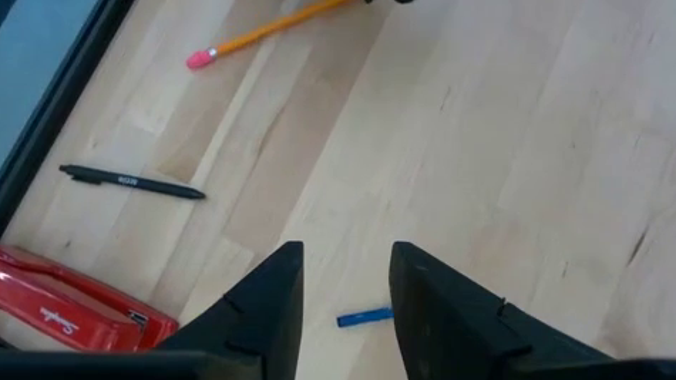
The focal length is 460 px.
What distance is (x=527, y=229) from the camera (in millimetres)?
352

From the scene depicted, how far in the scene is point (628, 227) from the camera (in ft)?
1.127

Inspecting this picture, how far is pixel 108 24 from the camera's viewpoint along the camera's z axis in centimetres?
43.0

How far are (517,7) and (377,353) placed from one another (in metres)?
0.301

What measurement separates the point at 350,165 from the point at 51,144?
0.285 metres

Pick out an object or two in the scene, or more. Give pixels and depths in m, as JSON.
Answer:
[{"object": "red stapler", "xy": [54, 309], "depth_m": 0.321}, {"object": "short blue crayon", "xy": [363, 316], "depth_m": 0.348}, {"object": "black pen", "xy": [133, 182], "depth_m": 0.394}]

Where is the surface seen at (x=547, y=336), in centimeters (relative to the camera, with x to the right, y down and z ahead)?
(2.9, 2.0, 6.5)

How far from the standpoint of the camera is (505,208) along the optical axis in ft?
1.170

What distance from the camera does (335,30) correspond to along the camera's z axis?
407 millimetres

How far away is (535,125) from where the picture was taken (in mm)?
367

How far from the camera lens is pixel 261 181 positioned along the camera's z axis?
38.5 cm

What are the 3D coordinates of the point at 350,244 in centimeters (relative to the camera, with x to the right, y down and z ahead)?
(0.9, 4.2, 36.5)

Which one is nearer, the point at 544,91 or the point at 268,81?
the point at 544,91

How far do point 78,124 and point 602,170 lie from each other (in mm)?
449

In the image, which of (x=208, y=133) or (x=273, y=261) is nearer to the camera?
(x=273, y=261)

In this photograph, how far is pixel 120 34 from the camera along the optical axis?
0.434 meters

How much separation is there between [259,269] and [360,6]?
14.58 inches

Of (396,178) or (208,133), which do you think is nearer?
(396,178)
